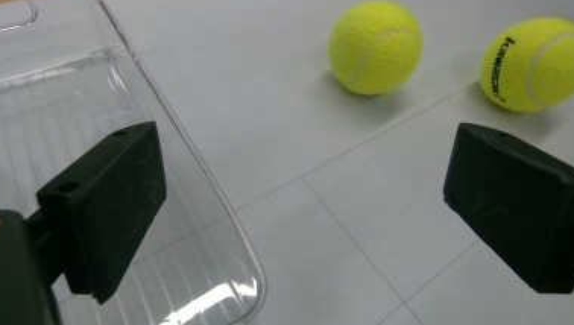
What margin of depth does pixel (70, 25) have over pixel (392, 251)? 104 mm.
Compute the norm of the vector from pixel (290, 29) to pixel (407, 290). 242 mm.
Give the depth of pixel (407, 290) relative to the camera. 172 mm.
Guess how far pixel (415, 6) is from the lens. 352 mm.
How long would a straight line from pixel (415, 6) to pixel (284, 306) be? 333 mm.
